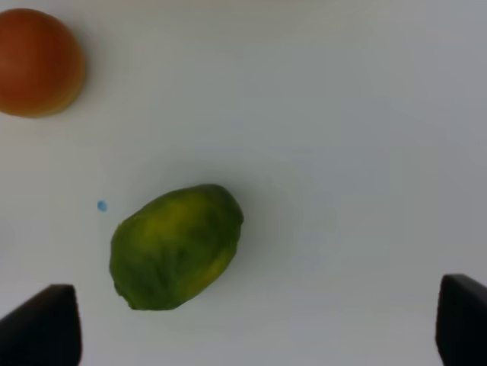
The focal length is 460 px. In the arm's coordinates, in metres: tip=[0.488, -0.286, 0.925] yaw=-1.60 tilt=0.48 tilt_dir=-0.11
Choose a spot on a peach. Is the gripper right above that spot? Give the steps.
Peach: pixel (36, 62)
Spot straight below the gripper: (237, 254)
Error right in the image ≈ -0.120 m
Error up in the image ≈ 0.118 m
Image right, in the arm's axes = (cos(yaw), sin(yaw)) = (cos(-1.60), sin(-1.60)) = (-0.029, -1.000)
Image up, in the arm's axes = (-sin(yaw), cos(yaw)) = (1.000, -0.029)
Move = error right × image right + error up × image up = -0.120 × (-0.029, -1.000) + 0.118 × (1.000, -0.029) = (0.121, 0.117) m
Target = tip + move = (0.488, -0.286) + (0.121, 0.117) = (0.609, -0.169) m
Distance to move = √(0.121² + 0.117²) = 0.168 m
Lined up (within 0.02 m)? 0.168 ≥ 0.02, so no
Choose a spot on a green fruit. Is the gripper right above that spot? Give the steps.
Green fruit: pixel (176, 245)
Spot straight below the gripper: (237, 254)
Error right in the image ≈ -0.034 m
Error up in the image ≈ 0.009 m
Image right, in the arm's axes = (cos(yaw), sin(yaw)) = (cos(-1.60), sin(-1.60)) = (-0.029, -1.000)
Image up, in the arm's axes = (-sin(yaw), cos(yaw)) = (1.000, -0.029)
Move = error right × image right + error up × image up = -0.034 × (-0.029, -1.000) + 0.009 × (1.000, -0.029) = (0.010, 0.034) m
Target = tip + move = (0.488, -0.286) + (0.010, 0.034) = (0.498, -0.252) m
Distance to move = √(0.010² + 0.034²) = 0.035 m
Lined up (within 0.02 m)? 0.035 ≥ 0.02, so no
